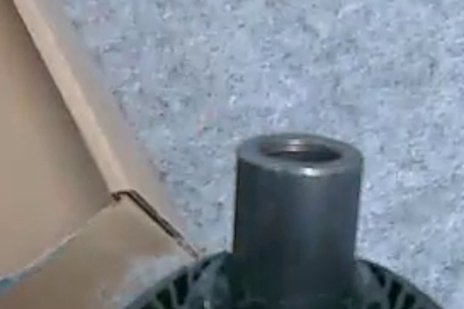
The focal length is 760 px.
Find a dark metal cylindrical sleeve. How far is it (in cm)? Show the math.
Location: (291, 270)
Opposite edges: (232, 261), (354, 267)
Size in pixels = √((354 − 232)² + (267 − 261)²) = 122 px
True size ≈ 1.8 cm
Distance from the camera = focal length × true size ÷ size in pixels = 760 × 1.8 ÷ 122 = 11.2 cm
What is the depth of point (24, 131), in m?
0.26
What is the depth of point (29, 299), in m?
0.18
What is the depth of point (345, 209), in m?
0.11
